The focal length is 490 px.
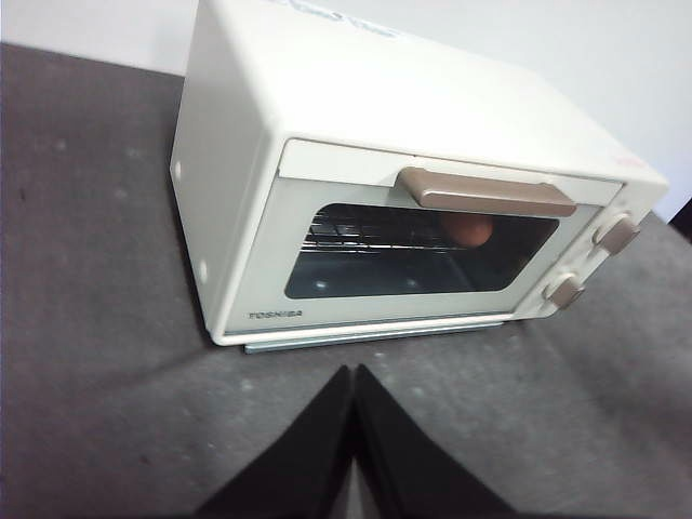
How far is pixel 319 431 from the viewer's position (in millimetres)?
88

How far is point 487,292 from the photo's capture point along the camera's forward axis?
1.471ft

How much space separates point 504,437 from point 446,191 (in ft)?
0.80

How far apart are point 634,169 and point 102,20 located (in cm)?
59.0

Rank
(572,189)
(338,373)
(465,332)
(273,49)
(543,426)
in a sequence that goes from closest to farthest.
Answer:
(338,373) → (273,49) → (572,189) → (543,426) → (465,332)

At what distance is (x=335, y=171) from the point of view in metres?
0.27

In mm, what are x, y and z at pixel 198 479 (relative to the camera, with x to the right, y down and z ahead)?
(-95, 134, 302)

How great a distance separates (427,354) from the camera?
457 millimetres

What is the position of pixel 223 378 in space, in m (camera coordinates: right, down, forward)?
(-0.095, 0.087, 0.358)

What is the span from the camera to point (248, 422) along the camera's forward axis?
1.119ft

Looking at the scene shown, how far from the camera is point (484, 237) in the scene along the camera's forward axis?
16.95 inches

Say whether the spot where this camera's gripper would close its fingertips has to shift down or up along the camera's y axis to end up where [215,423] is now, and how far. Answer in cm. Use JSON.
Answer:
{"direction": "down", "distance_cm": 8.0}

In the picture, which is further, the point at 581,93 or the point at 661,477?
the point at 581,93

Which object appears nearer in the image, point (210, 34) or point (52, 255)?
point (210, 34)

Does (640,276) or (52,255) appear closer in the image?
(52,255)

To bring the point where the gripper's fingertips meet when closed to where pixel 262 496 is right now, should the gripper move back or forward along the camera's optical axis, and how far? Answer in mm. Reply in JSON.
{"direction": "back", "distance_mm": 53}

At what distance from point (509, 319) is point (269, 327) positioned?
0.26m

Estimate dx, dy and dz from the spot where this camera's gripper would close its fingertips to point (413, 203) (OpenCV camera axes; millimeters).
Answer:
(37, -66, 190)

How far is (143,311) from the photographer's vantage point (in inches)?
14.77

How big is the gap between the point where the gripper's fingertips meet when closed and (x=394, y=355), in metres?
0.32

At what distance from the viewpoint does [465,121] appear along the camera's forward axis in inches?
13.34

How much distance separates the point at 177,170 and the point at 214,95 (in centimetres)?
12.6

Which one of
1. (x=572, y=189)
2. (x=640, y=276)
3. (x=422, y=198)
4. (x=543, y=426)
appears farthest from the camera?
(x=640, y=276)

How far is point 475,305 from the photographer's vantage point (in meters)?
0.46

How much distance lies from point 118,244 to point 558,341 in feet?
1.50

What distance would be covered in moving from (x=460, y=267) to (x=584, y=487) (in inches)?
8.57

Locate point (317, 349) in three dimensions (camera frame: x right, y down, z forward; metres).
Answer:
(-0.031, 0.075, 0.412)
